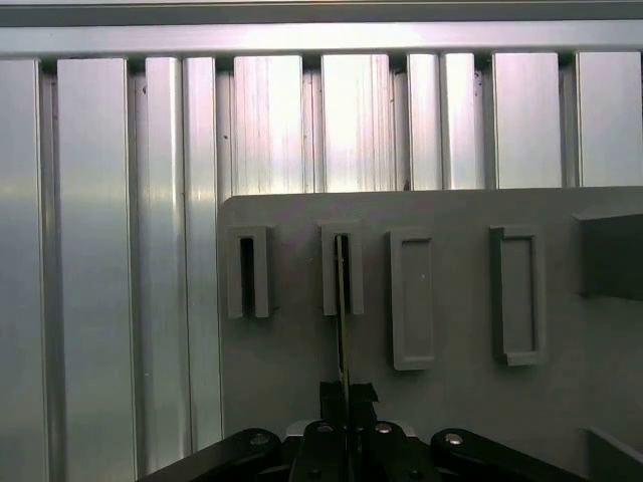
[INFO] lens-to-spot at column 559, row 286 distance: 17.6 centimetres
[INFO] the spot at column 125, row 322 depth from viewpoint: 17.8 centimetres
[INFO] range to the spot at column 279, row 450: 10.4 centimetres
[INFO] camera range to the spot at column 435, row 440: 10.6 centimetres
